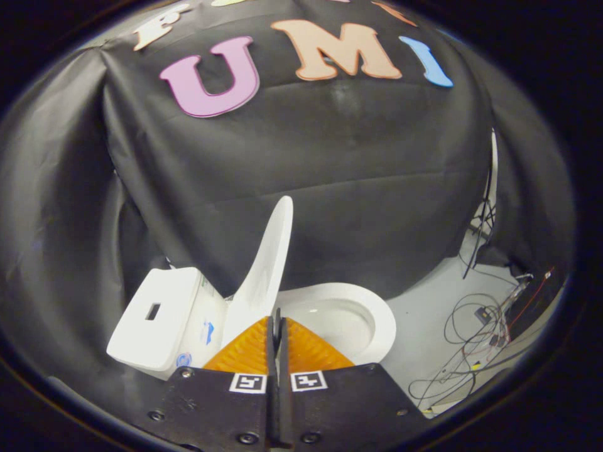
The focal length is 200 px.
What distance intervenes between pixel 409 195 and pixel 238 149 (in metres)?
0.553

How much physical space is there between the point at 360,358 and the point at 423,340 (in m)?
0.333

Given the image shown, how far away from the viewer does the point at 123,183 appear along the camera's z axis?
44.1cm

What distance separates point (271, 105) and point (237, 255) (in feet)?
1.884

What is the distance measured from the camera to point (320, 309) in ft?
1.714

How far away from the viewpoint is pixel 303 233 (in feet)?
2.128

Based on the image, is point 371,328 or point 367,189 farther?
point 367,189

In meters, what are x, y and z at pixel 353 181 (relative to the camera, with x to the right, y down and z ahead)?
(0.154, -0.150, 0.568)

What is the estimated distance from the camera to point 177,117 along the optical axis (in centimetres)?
45.3

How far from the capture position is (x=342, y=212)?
2.015ft

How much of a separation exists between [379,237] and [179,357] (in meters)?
0.683

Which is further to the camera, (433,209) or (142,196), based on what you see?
(433,209)

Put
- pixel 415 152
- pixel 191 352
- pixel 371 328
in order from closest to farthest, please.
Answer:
pixel 191 352 → pixel 371 328 → pixel 415 152

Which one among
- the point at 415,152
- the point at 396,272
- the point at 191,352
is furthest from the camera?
the point at 396,272

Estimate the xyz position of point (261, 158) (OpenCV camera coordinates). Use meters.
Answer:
(-0.109, -0.221, 0.539)

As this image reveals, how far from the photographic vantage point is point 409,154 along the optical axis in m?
0.522

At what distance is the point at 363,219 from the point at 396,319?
0.436 meters

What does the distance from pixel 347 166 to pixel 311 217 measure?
20.7 cm

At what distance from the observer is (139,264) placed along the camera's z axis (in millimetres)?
457

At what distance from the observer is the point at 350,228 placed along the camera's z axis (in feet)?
2.099

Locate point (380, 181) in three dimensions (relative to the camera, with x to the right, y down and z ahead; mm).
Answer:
(243, -155, 567)

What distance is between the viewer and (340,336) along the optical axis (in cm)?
42.0

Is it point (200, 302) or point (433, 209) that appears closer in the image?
point (200, 302)
